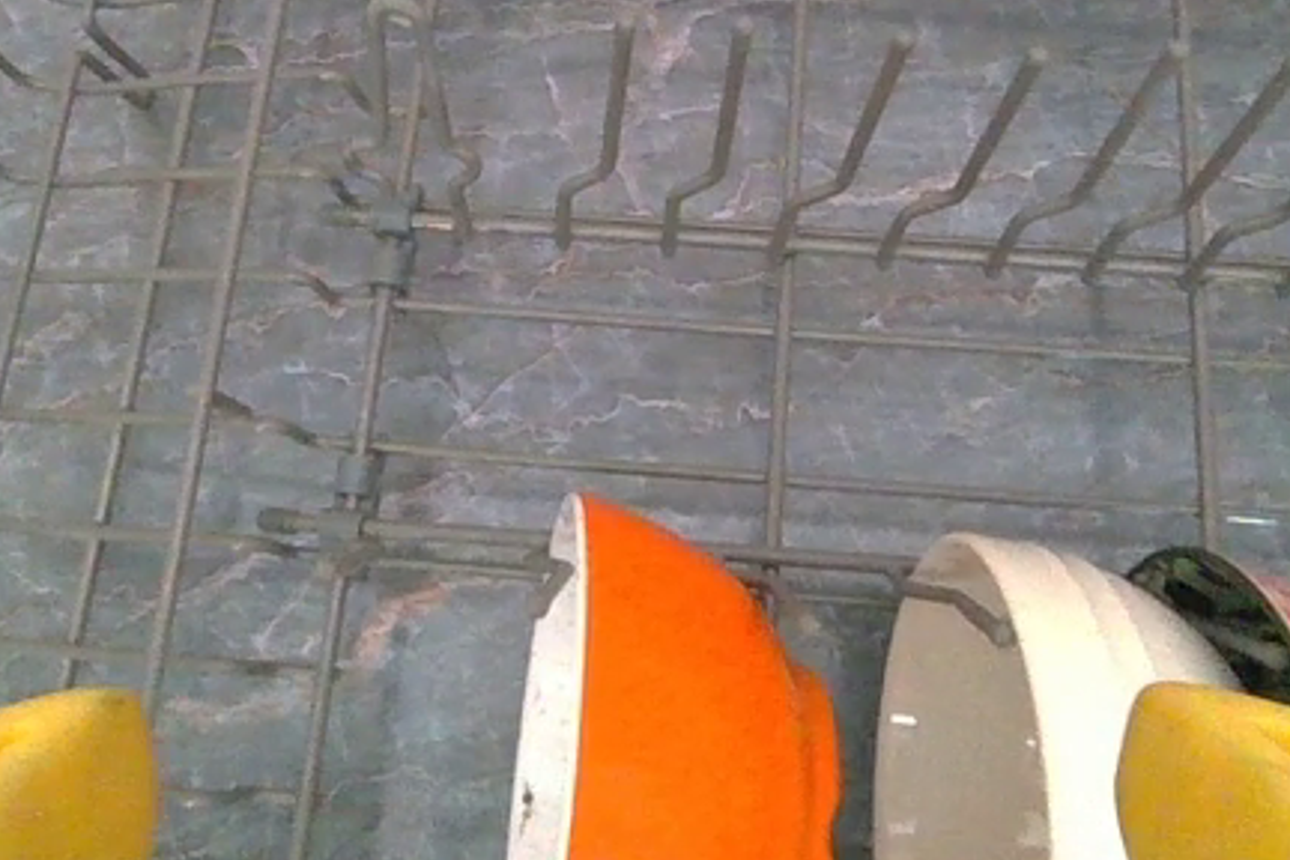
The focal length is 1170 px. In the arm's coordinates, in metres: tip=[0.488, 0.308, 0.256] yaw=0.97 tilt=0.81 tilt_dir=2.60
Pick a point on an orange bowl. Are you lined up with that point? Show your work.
Orange bowl: pixel (673, 789)
Spot straight below the gripper: (676, 735)
Gap right in the image ≈ 0.000 m
Gap up in the image ≈ -0.009 m
Image right, in the arm's axes = (cos(yaw), sin(yaw)) = (cos(0.97), sin(0.97)) = (0.565, 0.825)
Image up, in the arm's axes = (-sin(yaw), cos(yaw)) = (-0.825, 0.565)
Move = gap right * image right + gap up * image up = 0.000 * (0.565, 0.825) + (-0.009) * (-0.825, 0.565) = (0.007, -0.005) m
Goal = tip + move = (0.488, 0.308) + (0.007, -0.005) = (0.495, 0.303) m
Distance to move = sqrt(0.007^2 + (-0.005)^2) = 0.009 m
Lined up (within 0.02 m)? 0.009 < 0.02, so yes
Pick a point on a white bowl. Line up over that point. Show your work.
White bowl: pixel (960, 798)
Spot straight below the gripper: (676, 735)
Gap right in the image ≈ 0.065 m
Gap up in the image ≈ -0.015 m
Image right, in the arm's axes = (cos(yaw), sin(yaw)) = (cos(0.97), sin(0.97)) = (0.565, 0.825)
Image up, in the arm's axes = (-sin(yaw), cos(yaw)) = (-0.825, 0.565)
Move = gap right * image right + gap up * image up = 0.065 * (0.565, 0.825) + (-0.015) * (-0.825, 0.565) = (0.049, 0.045) m
Goal = tip + move = (0.488, 0.308) + (0.049, 0.045) = (0.537, 0.353) m
Distance to move = sqrt(0.049^2 + 0.045^2) = 0.067 m
Lined up to begin with (within 0.02 m)? 0.067 >= 0.02, so no
